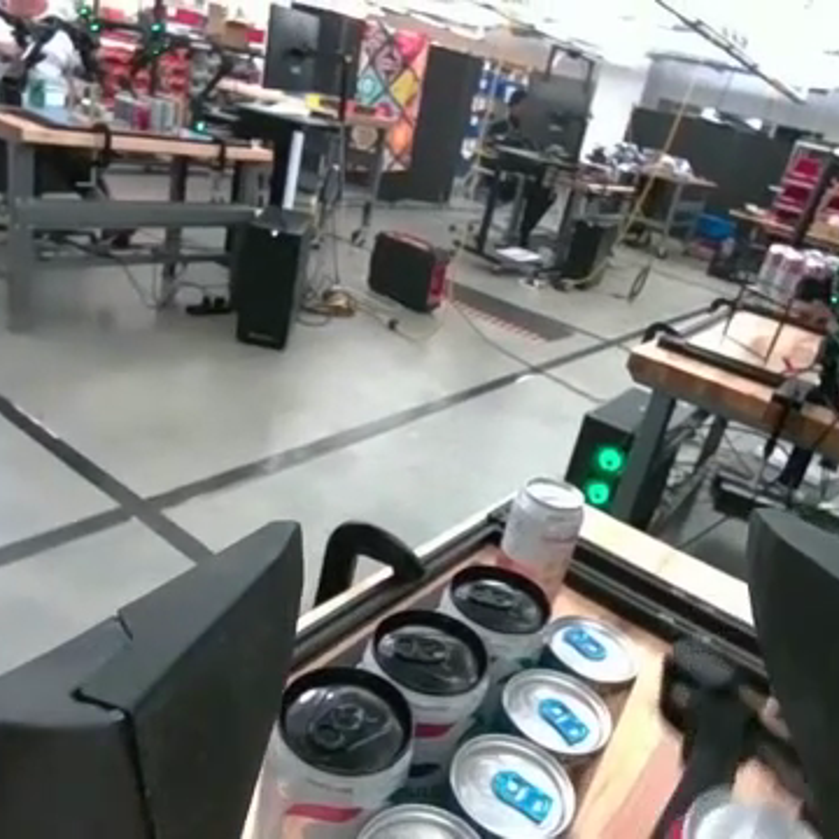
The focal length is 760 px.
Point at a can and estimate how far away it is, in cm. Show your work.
Position in the image: (511, 781)
Edge pixels: (450, 786), (572, 786)
Apparent size = 572 - 450 = 122 px
True size ≈ 5.3 cm
Depth = focal length × true size / apparent size = 760 × 5.3 / 122 = 33.0 cm
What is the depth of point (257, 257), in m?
3.654
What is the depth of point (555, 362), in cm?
451.6
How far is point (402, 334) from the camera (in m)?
4.410
